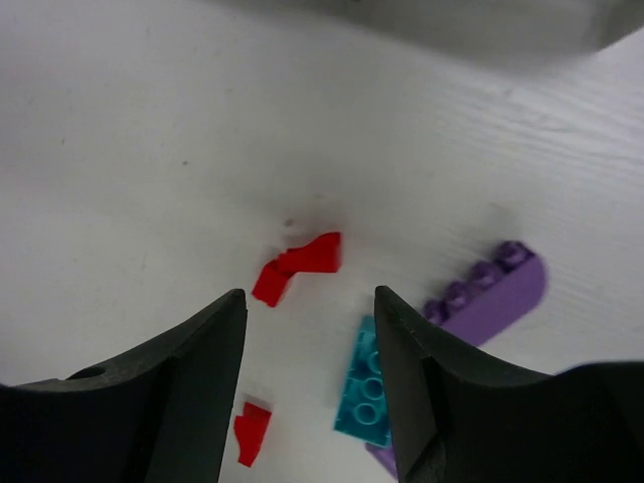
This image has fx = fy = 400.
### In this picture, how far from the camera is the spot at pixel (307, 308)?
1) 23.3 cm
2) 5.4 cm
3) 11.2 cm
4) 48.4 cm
1

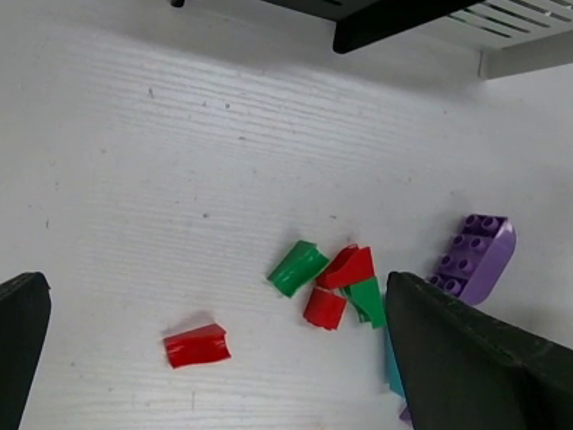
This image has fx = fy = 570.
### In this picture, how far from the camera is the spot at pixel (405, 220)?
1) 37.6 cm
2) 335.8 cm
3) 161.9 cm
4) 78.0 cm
1

